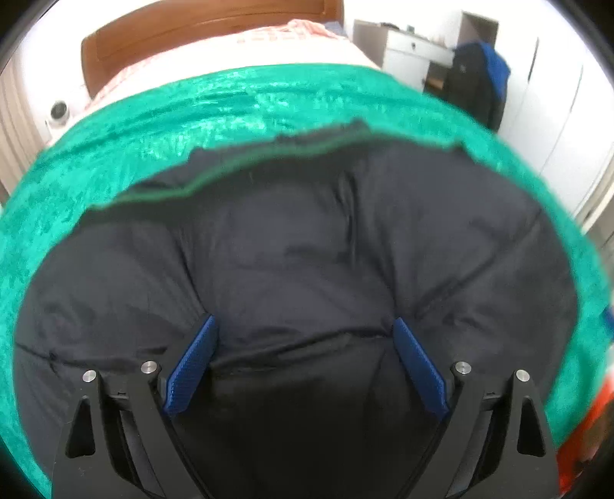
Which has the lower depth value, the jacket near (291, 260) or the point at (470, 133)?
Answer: the jacket near (291, 260)
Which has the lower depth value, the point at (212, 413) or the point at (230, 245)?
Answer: the point at (212, 413)
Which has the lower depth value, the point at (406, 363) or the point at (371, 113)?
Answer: the point at (406, 363)
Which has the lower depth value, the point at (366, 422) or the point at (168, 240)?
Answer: the point at (366, 422)
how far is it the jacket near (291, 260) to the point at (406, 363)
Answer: approximately 7.1 centimetres
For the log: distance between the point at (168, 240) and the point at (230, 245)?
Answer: approximately 3.9 centimetres
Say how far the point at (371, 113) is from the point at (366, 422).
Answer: approximately 49.6 centimetres
